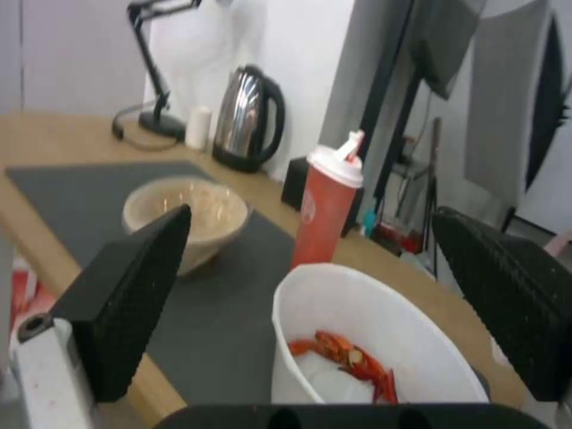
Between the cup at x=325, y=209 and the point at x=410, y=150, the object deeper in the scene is the point at x=410, y=150.
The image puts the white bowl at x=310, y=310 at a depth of 39.1 centimeters.
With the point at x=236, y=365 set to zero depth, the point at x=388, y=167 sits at 106.2 centimeters.
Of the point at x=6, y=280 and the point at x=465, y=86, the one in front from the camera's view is the point at x=6, y=280.
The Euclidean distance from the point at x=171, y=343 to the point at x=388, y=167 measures 127.5 centimeters.
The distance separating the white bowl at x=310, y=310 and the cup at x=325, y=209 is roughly 11.2 centimeters.
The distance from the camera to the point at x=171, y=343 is 34.2 centimeters.
